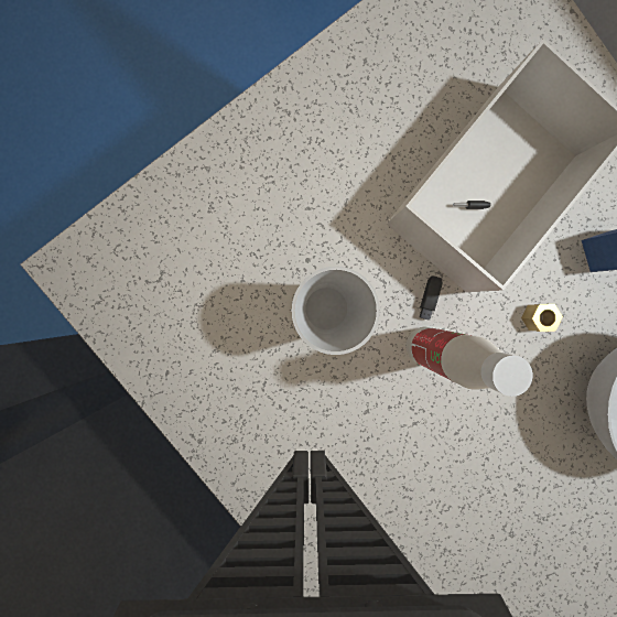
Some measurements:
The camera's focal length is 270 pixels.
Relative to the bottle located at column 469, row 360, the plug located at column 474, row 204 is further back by 4 inches.
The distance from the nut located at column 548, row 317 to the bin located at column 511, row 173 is 7 inches.
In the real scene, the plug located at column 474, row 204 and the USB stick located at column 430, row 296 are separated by 5 inches, point to point.
